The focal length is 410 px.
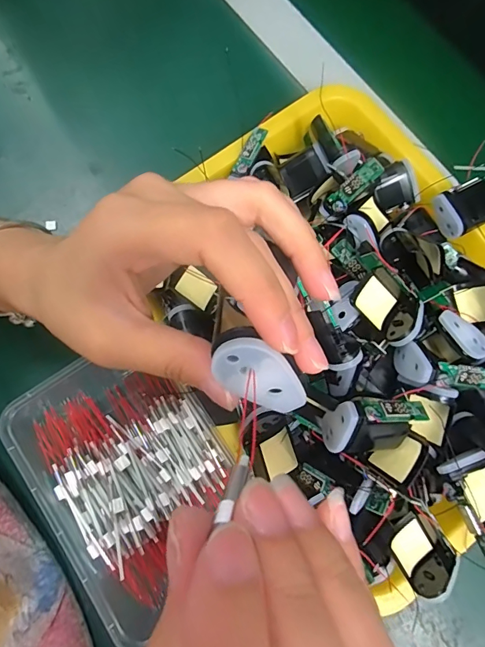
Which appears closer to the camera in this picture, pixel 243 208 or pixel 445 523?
pixel 243 208

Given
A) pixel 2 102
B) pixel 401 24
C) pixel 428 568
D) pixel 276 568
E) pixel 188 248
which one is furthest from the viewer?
pixel 401 24

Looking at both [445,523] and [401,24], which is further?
[401,24]

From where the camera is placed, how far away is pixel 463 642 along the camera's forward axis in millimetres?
293

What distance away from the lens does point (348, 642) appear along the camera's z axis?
79 millimetres

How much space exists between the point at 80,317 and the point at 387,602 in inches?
10.37

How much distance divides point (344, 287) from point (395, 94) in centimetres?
35.3

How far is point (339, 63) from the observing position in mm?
387

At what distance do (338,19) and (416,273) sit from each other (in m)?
0.34

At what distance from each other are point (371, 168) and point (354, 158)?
0.03 meters

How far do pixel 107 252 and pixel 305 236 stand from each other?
65 mm

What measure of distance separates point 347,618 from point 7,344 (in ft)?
0.99

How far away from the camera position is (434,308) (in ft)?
0.91

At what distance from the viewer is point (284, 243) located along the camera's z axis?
0.14 meters

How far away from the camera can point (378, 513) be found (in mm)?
235

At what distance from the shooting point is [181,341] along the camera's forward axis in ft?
0.47

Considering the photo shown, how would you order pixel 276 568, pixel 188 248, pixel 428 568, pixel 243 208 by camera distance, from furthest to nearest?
pixel 428 568 → pixel 243 208 → pixel 188 248 → pixel 276 568

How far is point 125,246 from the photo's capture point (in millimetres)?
124

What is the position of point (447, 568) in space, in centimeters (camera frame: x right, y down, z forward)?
(12.7, 15.1, 25.8)

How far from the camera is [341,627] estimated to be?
0.08 metres

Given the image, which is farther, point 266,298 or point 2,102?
point 2,102

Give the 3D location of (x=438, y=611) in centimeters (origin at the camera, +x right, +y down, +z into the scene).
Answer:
(13.9, 20.4, 29.8)

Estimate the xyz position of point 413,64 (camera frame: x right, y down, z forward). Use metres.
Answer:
(0.196, -0.297, 0.462)
